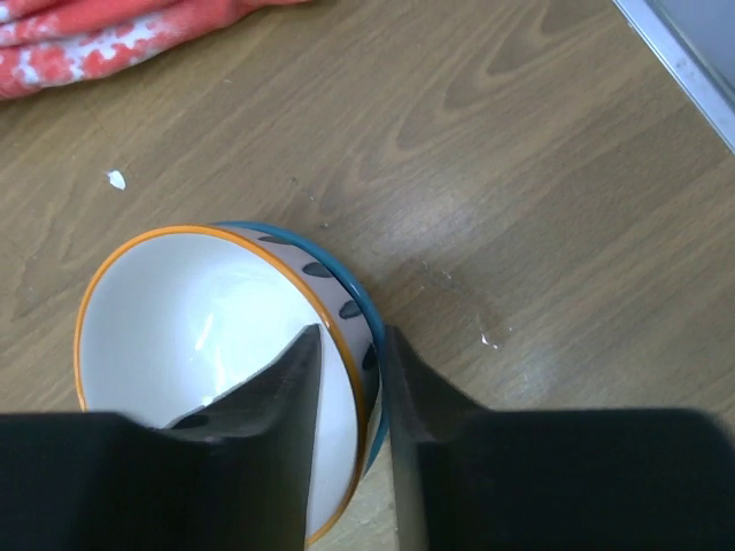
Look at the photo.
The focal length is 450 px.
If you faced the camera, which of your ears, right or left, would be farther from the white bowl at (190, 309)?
Left
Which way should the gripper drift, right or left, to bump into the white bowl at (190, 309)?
Left
